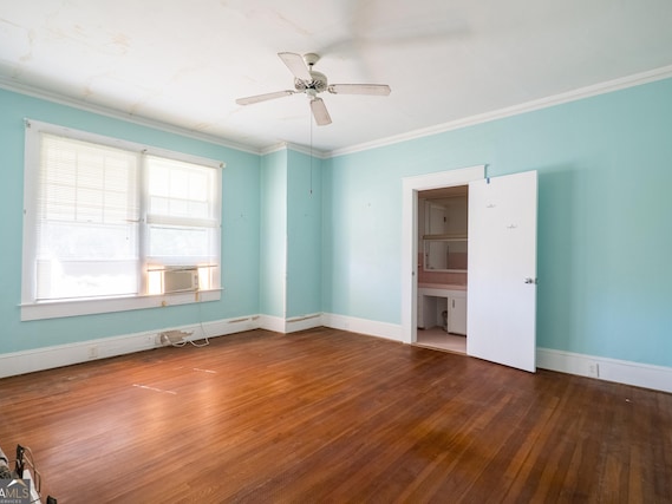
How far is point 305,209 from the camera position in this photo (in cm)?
566

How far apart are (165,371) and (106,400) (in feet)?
2.45

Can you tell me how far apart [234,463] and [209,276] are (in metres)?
3.43

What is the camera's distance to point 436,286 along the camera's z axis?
5534 mm

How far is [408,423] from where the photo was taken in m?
2.59

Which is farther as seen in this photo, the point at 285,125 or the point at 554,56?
the point at 285,125

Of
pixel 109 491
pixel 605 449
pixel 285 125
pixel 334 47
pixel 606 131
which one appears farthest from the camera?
pixel 285 125

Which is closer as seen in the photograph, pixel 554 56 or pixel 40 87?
pixel 554 56

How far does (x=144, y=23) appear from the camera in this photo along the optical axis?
2530mm

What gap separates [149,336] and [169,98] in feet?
9.66

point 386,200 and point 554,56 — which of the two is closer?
point 554,56

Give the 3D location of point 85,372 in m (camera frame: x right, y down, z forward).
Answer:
(-2.64, 1.27, 3.58)

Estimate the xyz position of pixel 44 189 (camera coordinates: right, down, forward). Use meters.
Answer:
(-3.11, -0.67, 3.62)

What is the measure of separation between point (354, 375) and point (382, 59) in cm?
304

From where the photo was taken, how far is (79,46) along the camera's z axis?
2823 millimetres

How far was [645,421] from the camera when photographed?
2629 millimetres

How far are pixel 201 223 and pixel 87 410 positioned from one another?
111 inches

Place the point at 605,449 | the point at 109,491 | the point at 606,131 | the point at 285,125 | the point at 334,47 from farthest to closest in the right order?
1. the point at 285,125
2. the point at 606,131
3. the point at 334,47
4. the point at 605,449
5. the point at 109,491

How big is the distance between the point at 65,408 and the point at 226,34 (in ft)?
10.7

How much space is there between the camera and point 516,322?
12.4 feet

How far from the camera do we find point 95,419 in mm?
2601

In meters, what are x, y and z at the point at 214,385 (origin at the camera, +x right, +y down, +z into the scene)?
(-1.17, 1.28, 3.28)

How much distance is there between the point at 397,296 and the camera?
198 inches
